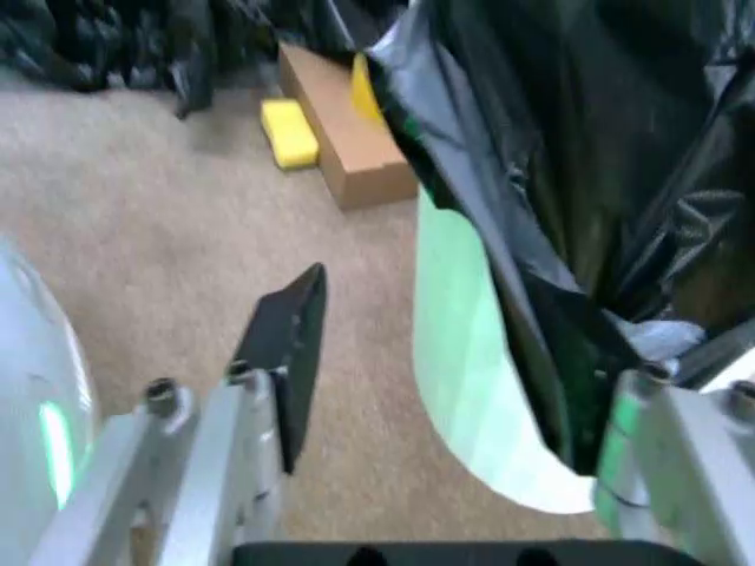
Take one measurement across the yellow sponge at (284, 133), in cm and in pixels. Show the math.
True size ≈ 6.7 cm
Edge pixels: (269, 139), (309, 125)
Apparent size = √((309 - 269)² + (139 - 125)²) = 42 px
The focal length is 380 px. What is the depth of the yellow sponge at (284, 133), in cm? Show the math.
Depth = focal length × true size / apparent size = 380 × 6.7 / 42 = 60.6 cm
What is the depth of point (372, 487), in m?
0.397
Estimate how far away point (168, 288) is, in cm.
44.9
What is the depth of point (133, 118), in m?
0.577
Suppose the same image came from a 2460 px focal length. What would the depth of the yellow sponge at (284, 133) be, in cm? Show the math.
Depth = focal length × true size / apparent size = 2460 × 6.7 / 42 = 392.4 cm
